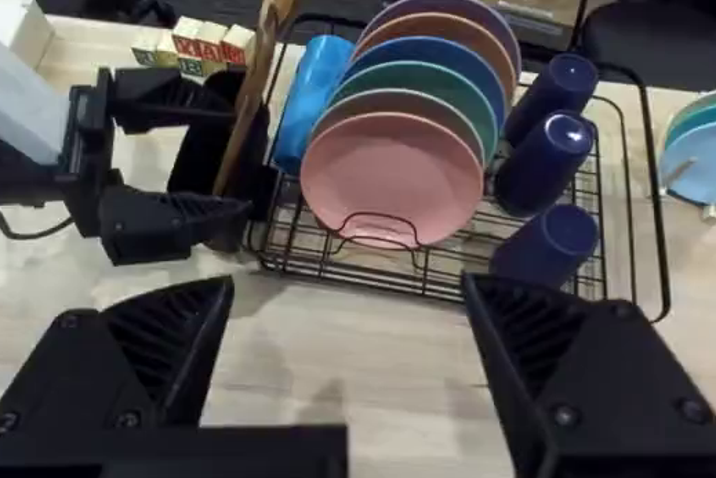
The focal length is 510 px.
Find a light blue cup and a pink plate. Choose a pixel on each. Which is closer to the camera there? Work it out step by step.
Light blue cup: at (323, 65), depth ≈ 54.8 cm
Pink plate: at (391, 173), depth ≈ 49.4 cm
Comparison: 49.4 < 54.8
Answer: pink plate
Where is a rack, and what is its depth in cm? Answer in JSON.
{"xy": [301, 250], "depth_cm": 55.2}
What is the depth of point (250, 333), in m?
0.511
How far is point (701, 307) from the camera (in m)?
0.547
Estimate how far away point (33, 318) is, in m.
0.507
